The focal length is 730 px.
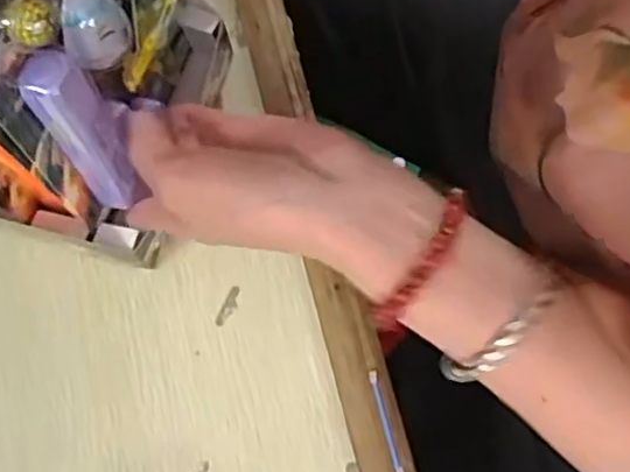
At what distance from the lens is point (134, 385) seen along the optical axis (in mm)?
413

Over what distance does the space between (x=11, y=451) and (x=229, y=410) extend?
0.12 metres

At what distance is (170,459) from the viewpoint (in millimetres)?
402

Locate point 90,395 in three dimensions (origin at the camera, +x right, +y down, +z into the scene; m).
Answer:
(-0.122, 0.085, 0.412)

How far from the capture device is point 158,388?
1.354 feet

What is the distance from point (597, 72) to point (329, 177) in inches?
4.11

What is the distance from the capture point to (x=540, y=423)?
0.30 metres

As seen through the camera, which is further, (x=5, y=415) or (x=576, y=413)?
(x=5, y=415)

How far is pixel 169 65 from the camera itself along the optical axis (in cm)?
41.1

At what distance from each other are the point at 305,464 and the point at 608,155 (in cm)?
22.9

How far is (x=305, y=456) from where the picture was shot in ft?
1.31

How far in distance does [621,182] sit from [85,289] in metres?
0.29

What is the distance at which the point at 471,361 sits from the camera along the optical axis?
286mm

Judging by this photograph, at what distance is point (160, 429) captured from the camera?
1.335 ft

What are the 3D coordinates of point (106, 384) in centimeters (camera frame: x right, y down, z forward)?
(-11.4, 7.9, 41.3)

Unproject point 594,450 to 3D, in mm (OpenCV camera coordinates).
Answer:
(107, 81, 289)

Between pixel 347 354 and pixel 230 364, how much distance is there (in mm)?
65

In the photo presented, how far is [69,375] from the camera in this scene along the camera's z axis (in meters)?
0.41

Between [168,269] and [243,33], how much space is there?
0.16 meters
